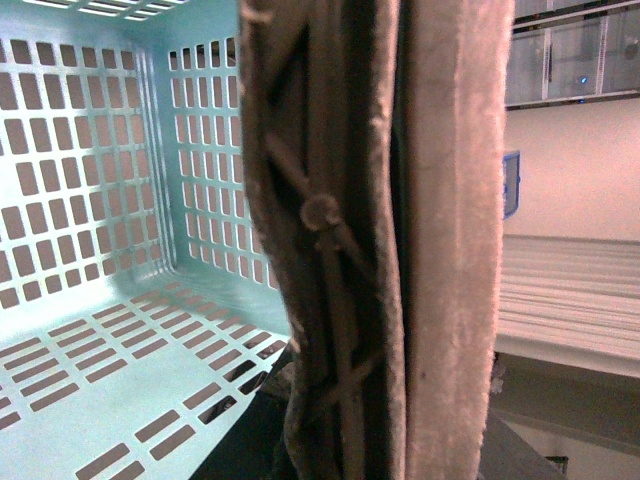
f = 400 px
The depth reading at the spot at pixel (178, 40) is 285 millimetres.
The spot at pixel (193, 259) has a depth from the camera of 352 millimetres.
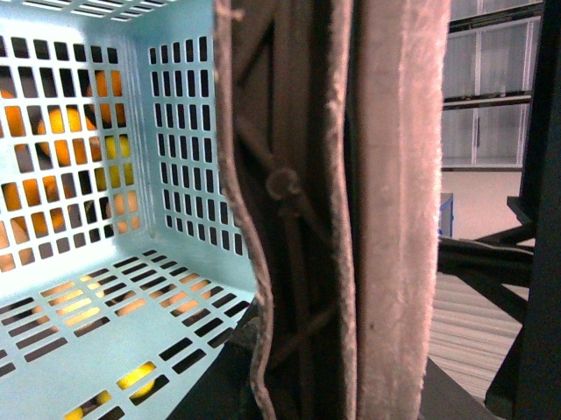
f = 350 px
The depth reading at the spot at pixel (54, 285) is 297 millimetres.
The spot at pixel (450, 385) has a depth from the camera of 80 millimetres.
